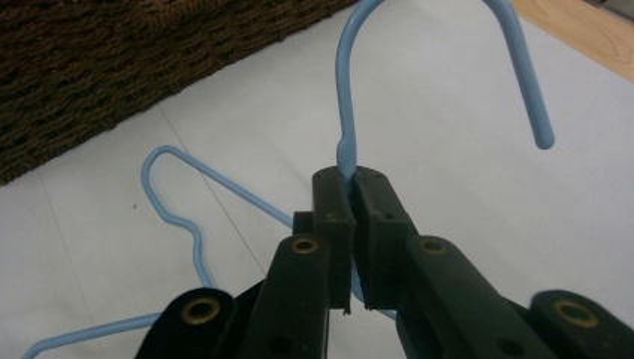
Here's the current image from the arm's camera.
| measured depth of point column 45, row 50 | 17.9 centimetres. |
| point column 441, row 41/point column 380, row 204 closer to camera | Point column 380, row 204. |
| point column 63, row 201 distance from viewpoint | 21.3 centimetres. |
